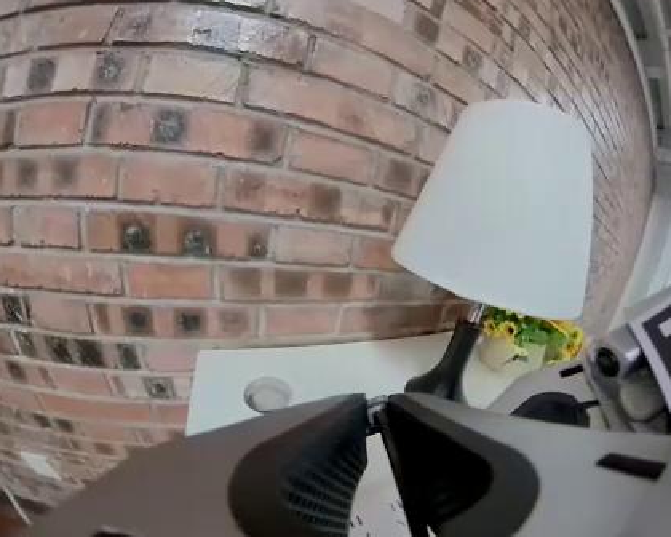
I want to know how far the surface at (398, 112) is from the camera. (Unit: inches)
12 inches.
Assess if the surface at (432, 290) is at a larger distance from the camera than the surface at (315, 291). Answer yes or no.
Yes.
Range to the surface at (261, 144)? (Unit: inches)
10 inches.
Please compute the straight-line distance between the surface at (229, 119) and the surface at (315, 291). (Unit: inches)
10 inches.
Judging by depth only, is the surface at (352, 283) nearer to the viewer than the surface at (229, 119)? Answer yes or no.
No.
